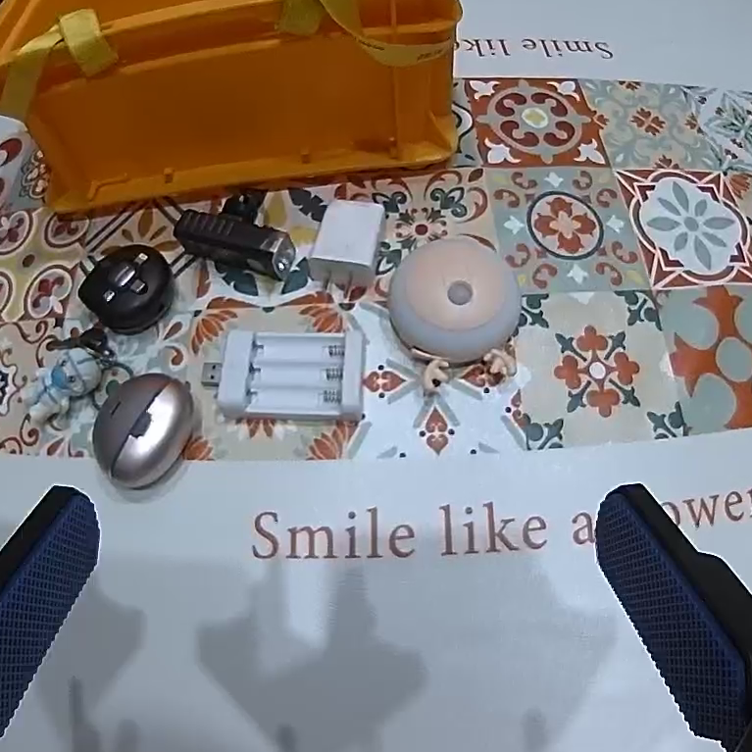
> What's the camera depth reading for the small figure keychain in centimetres?
The camera sees the small figure keychain at a depth of 31.5 centimeters.
> What's the camera depth reading for the black torch in centimetres?
The camera sees the black torch at a depth of 34.6 centimeters.
> What's the camera depth reading for the white adapter in centimetres?
The camera sees the white adapter at a depth of 34.3 centimeters.
> What's the camera depth reading for the silver mouse in centimetres?
The camera sees the silver mouse at a depth of 29.1 centimeters.
> What's the camera depth reading for the orange crate in centimetres?
The camera sees the orange crate at a depth of 32.0 centimeters.
> What's the camera depth reading for the white battery charger in centimetres?
The camera sees the white battery charger at a depth of 32.4 centimeters.
